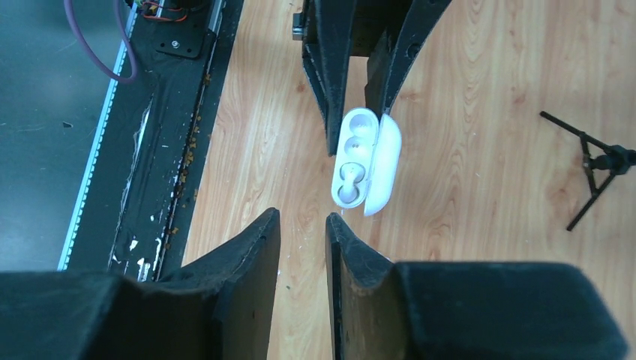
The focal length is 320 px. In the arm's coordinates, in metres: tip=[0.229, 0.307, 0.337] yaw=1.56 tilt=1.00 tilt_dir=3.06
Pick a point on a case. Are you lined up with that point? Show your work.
Case: pixel (358, 154)
Spot straight below the gripper: (288, 218)
Gap right in the picture: about 0.039 m
Gap up in the picture: about 0.040 m
Picture right, in the arm's axes = (cos(yaw), sin(yaw)) = (cos(1.56), sin(1.56)) = (0.011, 1.000)
Picture up, in the arm's axes = (-sin(yaw), cos(yaw)) = (-1.000, 0.011)
Move = gap right * picture right + gap up * picture up = 0.039 * (0.011, 1.000) + 0.040 * (-1.000, 0.011) = (-0.040, 0.039) m
Target = tip + move = (0.229, 0.307) + (-0.040, 0.039) = (0.189, 0.346) m
Distance to move = sqrt((-0.040)^2 + 0.039^2) = 0.056 m
Lined up (within 0.02 m)? 0.056 >= 0.02, so no
